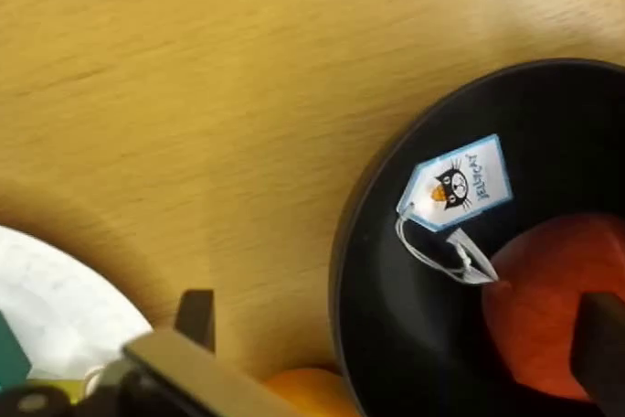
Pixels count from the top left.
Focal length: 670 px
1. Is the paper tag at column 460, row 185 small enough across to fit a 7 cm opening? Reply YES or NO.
YES.
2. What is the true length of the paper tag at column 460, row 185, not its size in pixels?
5 cm.
